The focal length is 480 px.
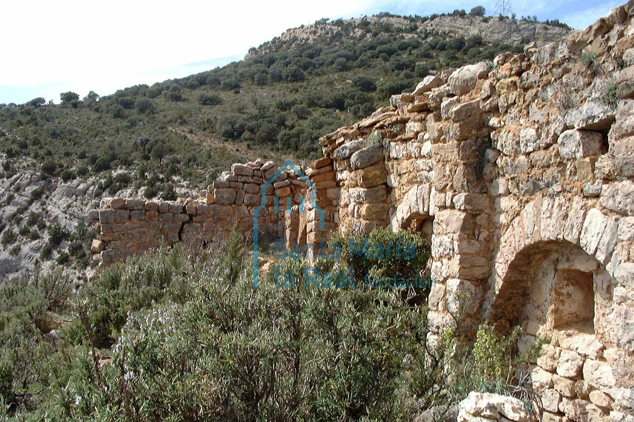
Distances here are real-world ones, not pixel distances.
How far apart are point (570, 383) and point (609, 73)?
7.37 ft

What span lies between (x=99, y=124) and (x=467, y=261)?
26.9m

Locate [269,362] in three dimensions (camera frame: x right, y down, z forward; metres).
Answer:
(-0.30, 0.96, 3.04)

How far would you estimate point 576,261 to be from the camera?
3.67 meters

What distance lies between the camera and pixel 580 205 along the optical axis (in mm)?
3379

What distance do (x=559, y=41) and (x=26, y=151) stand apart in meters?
25.5

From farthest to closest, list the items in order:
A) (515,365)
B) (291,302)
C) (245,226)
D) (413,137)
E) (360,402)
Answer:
(245,226), (413,137), (515,365), (291,302), (360,402)

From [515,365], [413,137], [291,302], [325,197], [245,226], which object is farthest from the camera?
[245,226]

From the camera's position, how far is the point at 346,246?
19.5 feet

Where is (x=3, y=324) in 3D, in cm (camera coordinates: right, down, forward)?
(-459, 166, 713)

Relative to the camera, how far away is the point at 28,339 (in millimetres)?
6134

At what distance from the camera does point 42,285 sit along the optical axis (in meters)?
9.12

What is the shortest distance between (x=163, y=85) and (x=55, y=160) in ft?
52.8

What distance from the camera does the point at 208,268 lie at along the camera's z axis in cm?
738

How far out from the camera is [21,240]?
757 inches

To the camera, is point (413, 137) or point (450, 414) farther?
point (413, 137)

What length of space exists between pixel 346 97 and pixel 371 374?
24.8 metres

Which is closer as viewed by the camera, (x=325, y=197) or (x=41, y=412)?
(x=41, y=412)

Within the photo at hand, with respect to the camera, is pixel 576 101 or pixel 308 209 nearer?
pixel 576 101

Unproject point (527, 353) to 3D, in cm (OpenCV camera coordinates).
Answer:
(171, 116, 386)

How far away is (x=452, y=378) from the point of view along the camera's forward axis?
11.7 feet

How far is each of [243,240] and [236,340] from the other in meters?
8.32

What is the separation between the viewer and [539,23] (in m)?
32.0
